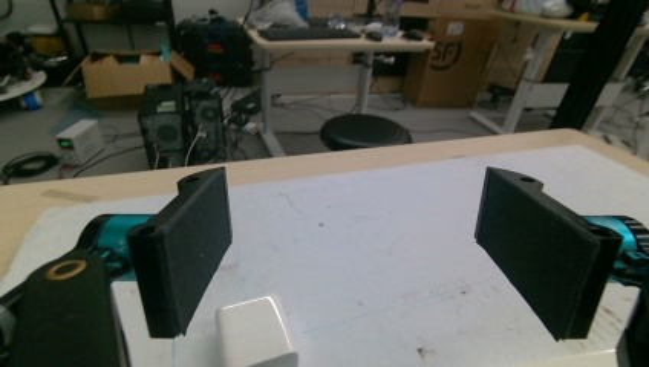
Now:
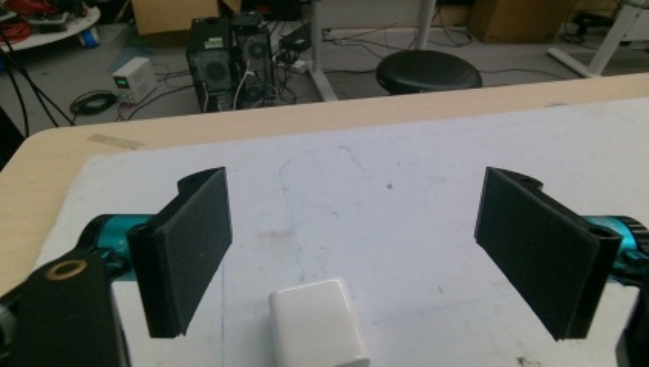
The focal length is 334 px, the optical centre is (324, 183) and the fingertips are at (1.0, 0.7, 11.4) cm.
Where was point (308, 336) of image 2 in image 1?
[247, 339]
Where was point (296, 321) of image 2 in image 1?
[236, 329]
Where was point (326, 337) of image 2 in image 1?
[261, 338]
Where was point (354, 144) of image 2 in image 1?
[292, 192]
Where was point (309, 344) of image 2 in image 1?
[248, 345]
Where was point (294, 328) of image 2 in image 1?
[235, 334]
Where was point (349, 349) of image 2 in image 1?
[280, 346]
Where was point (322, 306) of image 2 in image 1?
[259, 316]
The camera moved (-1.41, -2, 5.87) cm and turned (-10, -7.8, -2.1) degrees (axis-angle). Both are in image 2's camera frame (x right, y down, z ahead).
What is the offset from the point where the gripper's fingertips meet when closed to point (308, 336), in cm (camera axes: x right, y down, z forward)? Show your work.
Same point in image 1: (247, 339)
Lens distortion: small
With the camera's turn undone = (247, 339) rotated by (10, 7.8, 2.1) degrees = (293, 268)
Shift in y = 268 − 336 = -68 px
Pixels from centre = 268 − 183 = 85 px
Depth = (focal length × move down − pixels from centre × move ahead) ÷ shift = (334 × (-2) − 85 × 5.87) ÷ (-68) = (-668 − 498.95) ÷ (-68) = -1166.95 ÷ (-68) = 17.2 cm
Right of the camera = (x − centre x) × depth ÷ focal length = (308 − 324) × 17.2 ÷ 334 = -0.8 cm
Down from the camera = (y − centre y) × depth ÷ focal length = (336 − 183) × 17.2 ÷ 334 = 7.9 cm
Offset = (right, down, depth) − fingertips = (-0.8, 7.9, 17.2) − (1.0, 0.7, 11.4) = (-1.8, 7.2, 5.8) cm
Is that point where the fingertips would close? no
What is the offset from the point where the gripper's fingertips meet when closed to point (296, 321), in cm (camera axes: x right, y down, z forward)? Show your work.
Same point in image 1: (236, 329)
Lens distortion: small
With the camera's turn undone = (236, 329) rotated by (10, 7.8, 2.1) degrees = (283, 259)
Shift in y = 259 − 321 = -62 px
Pixels from centre = 259 − 183 = 76 px
Depth = (focal length × move down − pixels from centre × move ahead) ÷ shift = (334 × (-2) − 76 × 5.87) ÷ (-62) = (-668 − 446.12) ÷ (-62) = -1114.12 ÷ (-62) = 18.0 cm
Right of the camera = (x − centre x) × depth ÷ focal length = (296 − 324) × 18.0 ÷ 334 = -1.5 cm
Down from the camera = (y − centre y) × depth ÷ focal length = (321 − 183) × 18.0 ÷ 334 = 7.4 cm
Offset = (right, down, depth) − fingertips = (-1.5, 7.4, 18.0) − (1.0, 0.7, 11.4) = (-2.5, 6.7, 6.6) cm
Is that point where the fingertips would close? no
